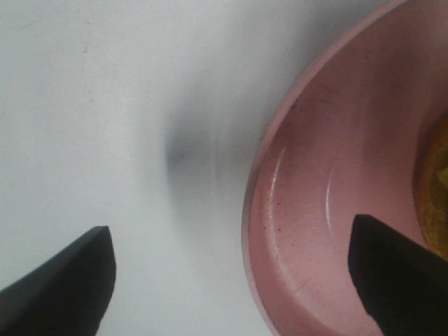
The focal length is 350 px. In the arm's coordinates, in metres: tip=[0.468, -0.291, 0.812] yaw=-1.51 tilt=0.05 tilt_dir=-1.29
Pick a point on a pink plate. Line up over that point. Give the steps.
Pink plate: at (315, 210)
Where the gripper would land: (216, 180)
Gap right in the picture ≈ 0.047 m
Gap up in the picture ≈ -0.012 m
Picture right, in the arm's axes = (cos(yaw), sin(yaw)) = (cos(-1.51), sin(-1.51)) = (0.061, -0.998)
Picture up, in the arm's axes = (-sin(yaw), cos(yaw)) = (0.998, 0.061)
Move = gap right · picture right + gap up · picture up = 0.047 · (0.061, -0.998) + (-0.012) · (0.998, 0.061) = (-0.009, -0.048) m
New position = tip + move = (0.468, -0.291) + (-0.009, -0.048) = (0.459, -0.339) m
Distance to move = √((-0.009)² + (-0.048)²) = 0.049 m
Already lined up (within 0.02 m)? 0.049 ≥ 0.02, so no
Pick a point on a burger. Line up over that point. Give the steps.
Burger: at (437, 186)
Where the gripper would land: (216, 180)
Gap right in the picture ≈ 0.098 m
Gap up in the picture ≈ 0.004 m
Picture right, in the arm's axes = (cos(yaw), sin(yaw)) = (cos(-1.51), sin(-1.51)) = (0.061, -0.998)
Picture up, in the arm's axes = (-sin(yaw), cos(yaw)) = (0.998, 0.061)
Move = gap right · picture right + gap up · picture up = 0.098 · (0.061, -0.998) + 0.004 · (0.998, 0.061) = (0.010, -0.098) m
New position = tip + move = (0.468, -0.291) + (0.010, -0.098) = (0.478, -0.389) m
Distance to move = √(0.010² + (-0.098)²) = 0.099 m
Already lined up (within 0.02 m)? 0.099 ≥ 0.02, so no
